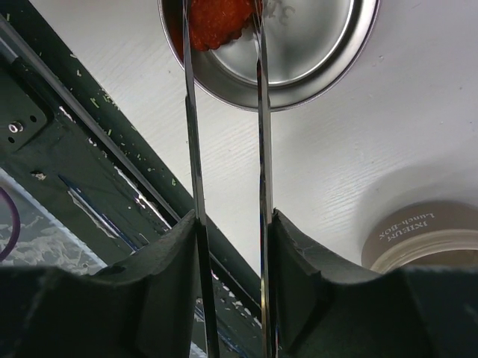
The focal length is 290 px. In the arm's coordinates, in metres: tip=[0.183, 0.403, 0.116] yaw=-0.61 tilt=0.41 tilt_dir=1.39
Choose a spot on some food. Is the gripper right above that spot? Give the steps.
Food: at (218, 22)
Spot straight below the gripper: (258, 138)
Offset right in the image ≈ -0.022 m
Offset up in the image ≈ 0.085 m
Image right, in the arm's axes = (cos(yaw), sin(yaw)) = (cos(-0.61), sin(-0.61)) = (0.820, -0.573)
Image up, in the arm's axes = (-sin(yaw), cos(yaw)) = (0.573, 0.820)
Move = offset right · image right + offset up · image up = -0.022 · (0.820, -0.573) + 0.085 · (0.573, 0.820) = (0.031, 0.082) m
Goal = tip + move = (0.183, 0.403) + (0.031, 0.082) = (0.214, 0.485) m
Distance to move = √(0.031² + 0.082²) = 0.088 m
Lined up (within 0.02 m)? 0.088 ≥ 0.02, so no
